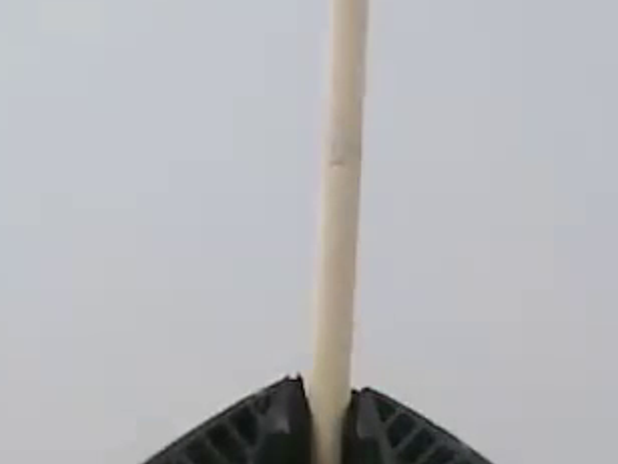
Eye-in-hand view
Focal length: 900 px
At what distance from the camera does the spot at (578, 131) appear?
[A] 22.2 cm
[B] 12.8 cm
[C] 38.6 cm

C

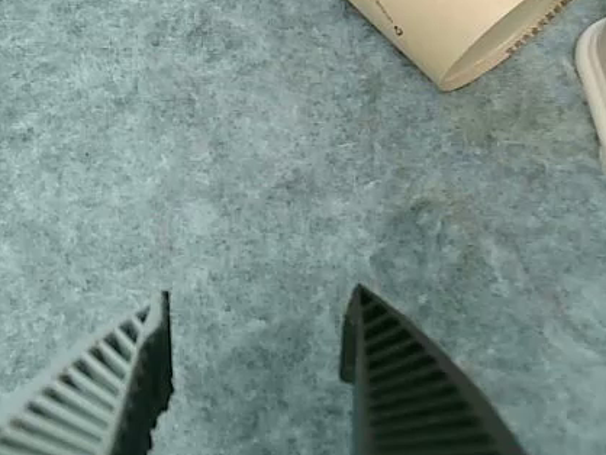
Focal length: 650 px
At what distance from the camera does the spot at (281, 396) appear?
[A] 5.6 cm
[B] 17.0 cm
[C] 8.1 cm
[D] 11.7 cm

B

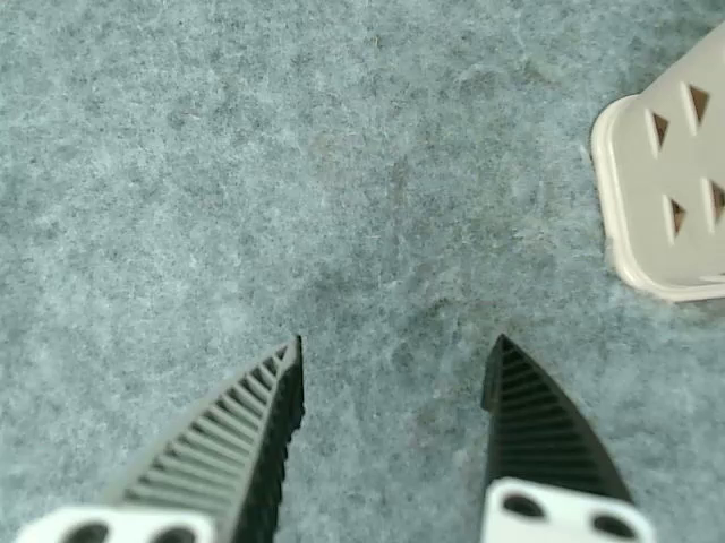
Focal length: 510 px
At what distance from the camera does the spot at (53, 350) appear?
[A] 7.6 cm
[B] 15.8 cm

B

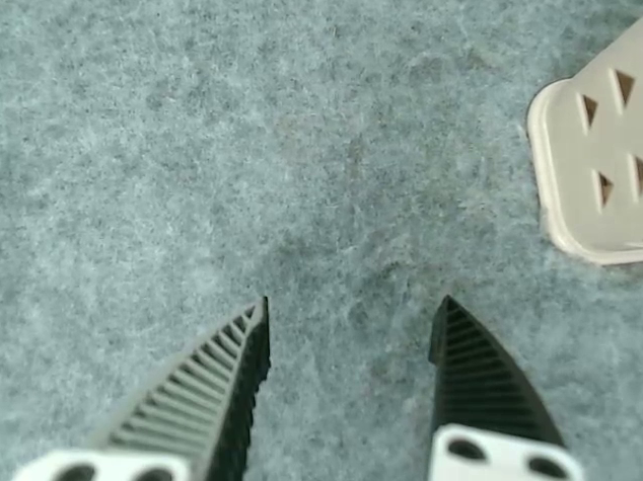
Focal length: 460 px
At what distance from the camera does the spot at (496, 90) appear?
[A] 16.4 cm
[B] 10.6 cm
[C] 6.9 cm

A

